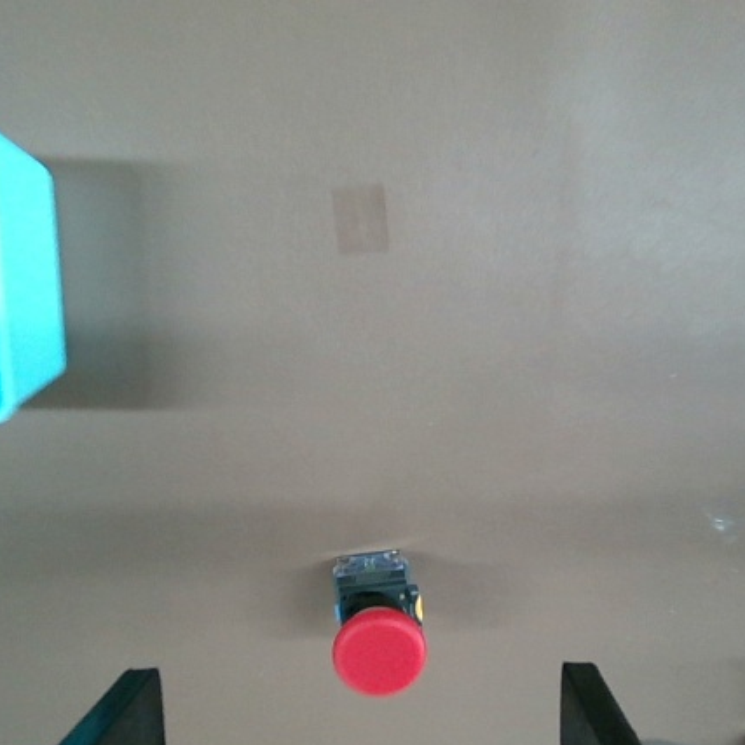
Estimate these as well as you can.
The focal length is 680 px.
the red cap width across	4 cm
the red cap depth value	28 cm
